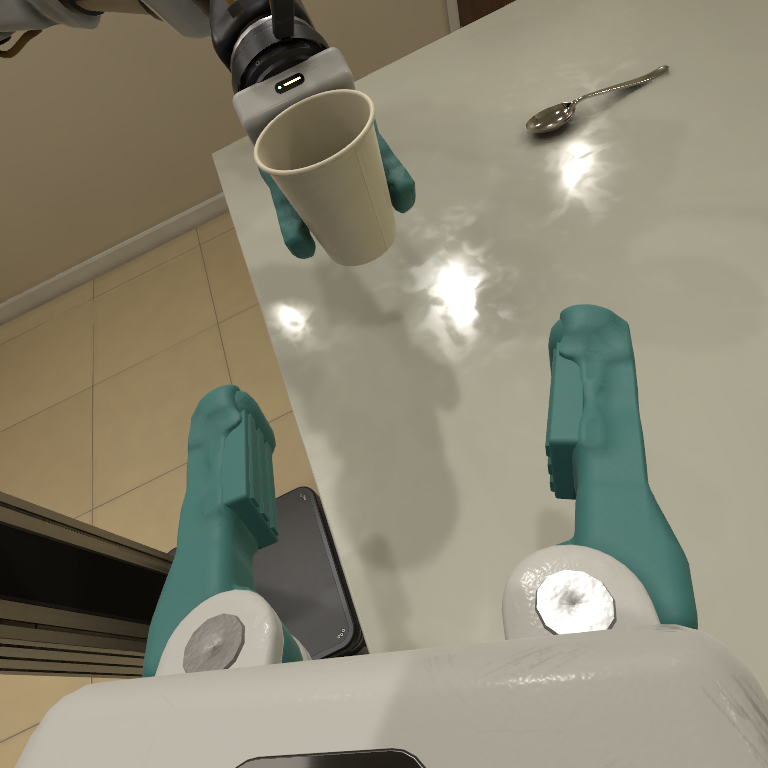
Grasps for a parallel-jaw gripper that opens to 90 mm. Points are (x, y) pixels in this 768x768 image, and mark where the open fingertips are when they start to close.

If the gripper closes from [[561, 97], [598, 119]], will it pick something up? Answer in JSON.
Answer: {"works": true}

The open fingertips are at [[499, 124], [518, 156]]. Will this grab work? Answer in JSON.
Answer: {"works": false, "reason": "misses"}

